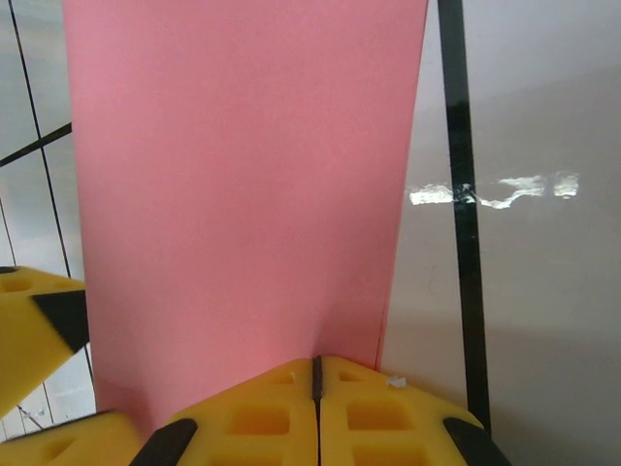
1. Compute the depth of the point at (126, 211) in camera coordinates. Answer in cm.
14.1 cm.
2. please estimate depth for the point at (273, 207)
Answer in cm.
9.2 cm.
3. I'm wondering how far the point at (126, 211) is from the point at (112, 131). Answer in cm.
2.9 cm.
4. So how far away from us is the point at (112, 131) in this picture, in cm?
13.7 cm.
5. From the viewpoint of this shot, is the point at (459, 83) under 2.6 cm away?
No.
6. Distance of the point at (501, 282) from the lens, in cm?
6.4 cm.
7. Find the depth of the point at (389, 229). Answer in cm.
7.5 cm.
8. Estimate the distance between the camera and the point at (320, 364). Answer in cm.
8.4 cm.
